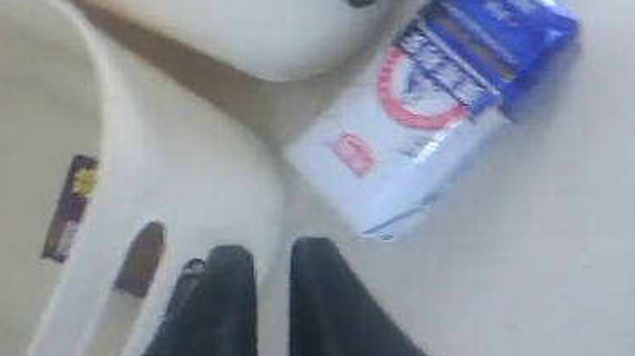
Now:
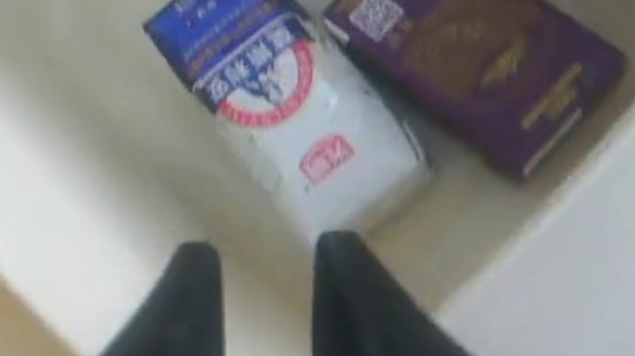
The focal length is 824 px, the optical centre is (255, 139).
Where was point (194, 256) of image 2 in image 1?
on the gripper
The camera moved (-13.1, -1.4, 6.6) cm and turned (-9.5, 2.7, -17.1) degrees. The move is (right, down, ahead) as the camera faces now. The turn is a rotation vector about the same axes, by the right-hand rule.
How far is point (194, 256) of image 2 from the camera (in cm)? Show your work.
Same point in image 1: it moves with the camera, so can't triangulate
Depth ≈ 12.0 cm
